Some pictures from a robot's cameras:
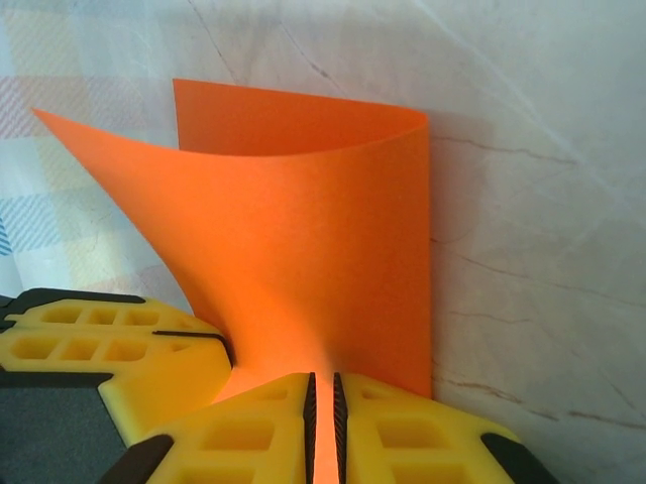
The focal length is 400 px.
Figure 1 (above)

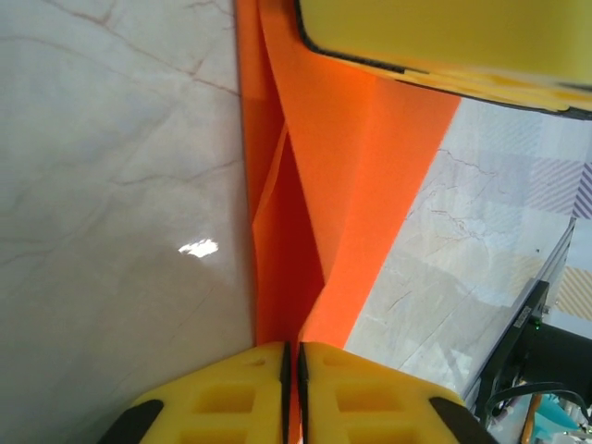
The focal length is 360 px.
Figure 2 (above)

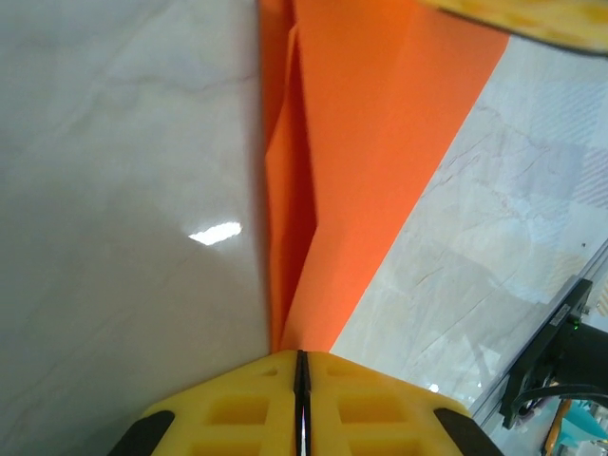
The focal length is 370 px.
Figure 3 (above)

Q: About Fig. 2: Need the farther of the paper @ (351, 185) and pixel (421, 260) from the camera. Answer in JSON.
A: {"value": "pixel (421, 260)"}
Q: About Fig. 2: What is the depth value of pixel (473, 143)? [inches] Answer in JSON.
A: {"value_in": 6.4}
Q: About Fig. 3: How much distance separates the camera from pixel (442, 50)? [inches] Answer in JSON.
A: {"value_in": 3.8}
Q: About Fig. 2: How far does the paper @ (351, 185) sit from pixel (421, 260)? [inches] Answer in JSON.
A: {"value_in": 3.1}
